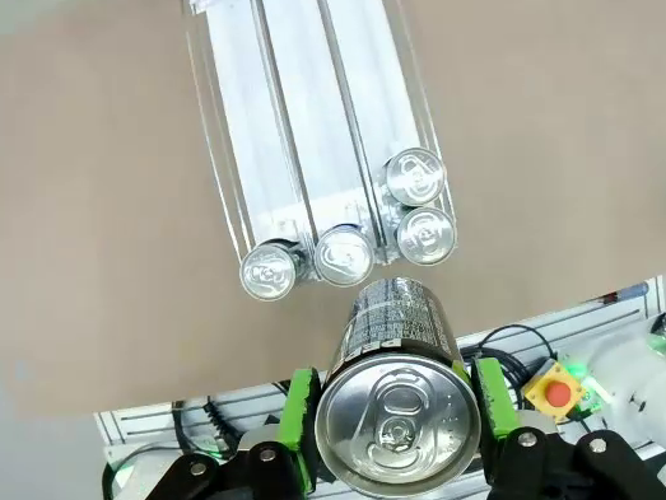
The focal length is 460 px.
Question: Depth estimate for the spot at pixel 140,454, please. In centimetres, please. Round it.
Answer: 72 centimetres

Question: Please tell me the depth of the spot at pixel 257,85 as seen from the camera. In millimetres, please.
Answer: 522 millimetres

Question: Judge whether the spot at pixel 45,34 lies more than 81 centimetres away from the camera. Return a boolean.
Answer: false

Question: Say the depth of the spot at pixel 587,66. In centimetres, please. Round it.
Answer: 50 centimetres

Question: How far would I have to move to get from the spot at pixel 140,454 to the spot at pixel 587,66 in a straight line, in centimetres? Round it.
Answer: 93 centimetres

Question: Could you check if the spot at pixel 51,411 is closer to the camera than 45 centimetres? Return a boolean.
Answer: false

